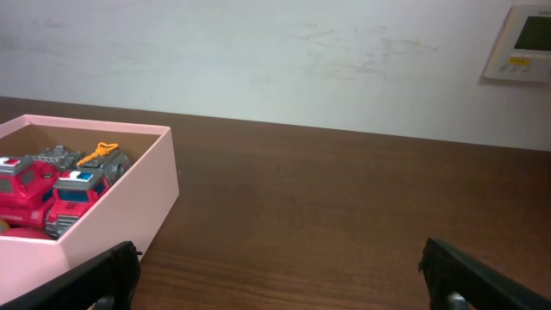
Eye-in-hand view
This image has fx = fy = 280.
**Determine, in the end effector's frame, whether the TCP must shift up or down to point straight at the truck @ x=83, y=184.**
down

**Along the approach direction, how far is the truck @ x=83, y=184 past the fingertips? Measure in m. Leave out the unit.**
0.173

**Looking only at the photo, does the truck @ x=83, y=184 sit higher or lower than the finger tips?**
higher

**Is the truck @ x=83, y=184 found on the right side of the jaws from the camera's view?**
no

